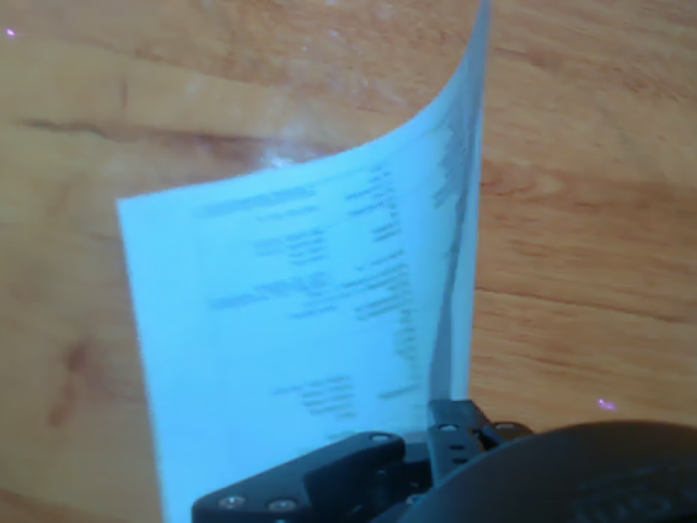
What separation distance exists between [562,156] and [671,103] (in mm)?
78

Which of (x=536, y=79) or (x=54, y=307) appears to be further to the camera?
(x=536, y=79)

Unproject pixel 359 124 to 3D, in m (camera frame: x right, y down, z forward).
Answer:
(0.007, -0.086, 0.411)

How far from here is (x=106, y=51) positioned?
0.41m

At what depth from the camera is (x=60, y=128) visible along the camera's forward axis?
1.335 feet

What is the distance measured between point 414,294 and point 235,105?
162mm

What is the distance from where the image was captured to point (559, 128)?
1.355ft

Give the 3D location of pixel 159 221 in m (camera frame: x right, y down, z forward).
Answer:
(-0.116, -0.024, 0.400)

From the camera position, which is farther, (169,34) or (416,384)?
(169,34)

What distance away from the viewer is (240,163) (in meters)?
0.41

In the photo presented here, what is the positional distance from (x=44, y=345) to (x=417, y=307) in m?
0.22

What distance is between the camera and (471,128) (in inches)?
16.13

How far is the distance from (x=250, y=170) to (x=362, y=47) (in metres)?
0.11

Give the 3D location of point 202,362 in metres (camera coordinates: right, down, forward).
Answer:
(-0.087, 0.060, 0.388)

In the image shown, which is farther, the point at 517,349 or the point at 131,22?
the point at 131,22

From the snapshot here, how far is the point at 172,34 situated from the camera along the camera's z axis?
0.42 metres

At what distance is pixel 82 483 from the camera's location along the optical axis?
377 millimetres

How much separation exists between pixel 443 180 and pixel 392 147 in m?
0.04

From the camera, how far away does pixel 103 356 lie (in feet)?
1.27

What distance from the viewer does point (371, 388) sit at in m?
0.39

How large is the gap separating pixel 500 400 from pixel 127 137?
27.7cm
